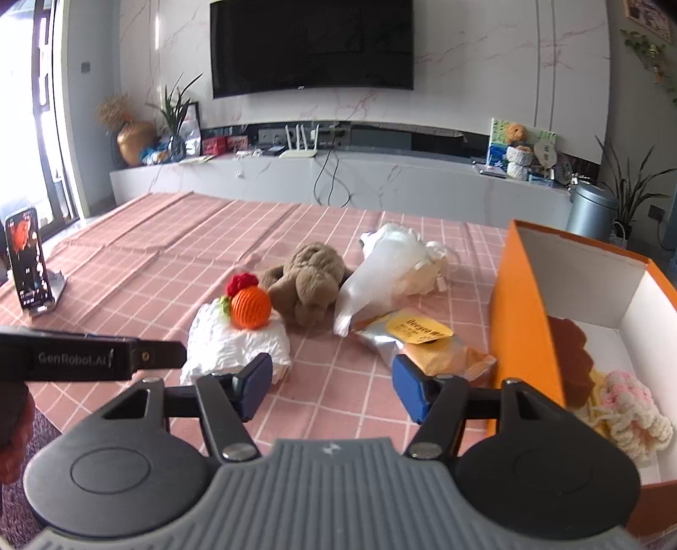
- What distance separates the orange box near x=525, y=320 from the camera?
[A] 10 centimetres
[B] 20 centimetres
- B
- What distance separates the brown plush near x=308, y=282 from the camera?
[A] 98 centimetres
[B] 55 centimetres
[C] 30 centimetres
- C
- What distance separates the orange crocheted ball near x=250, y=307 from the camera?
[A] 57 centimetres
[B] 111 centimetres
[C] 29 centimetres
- C
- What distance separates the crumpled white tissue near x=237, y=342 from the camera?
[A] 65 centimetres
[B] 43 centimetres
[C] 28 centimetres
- C
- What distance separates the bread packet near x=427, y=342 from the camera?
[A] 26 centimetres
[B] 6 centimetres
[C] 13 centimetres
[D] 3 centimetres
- A
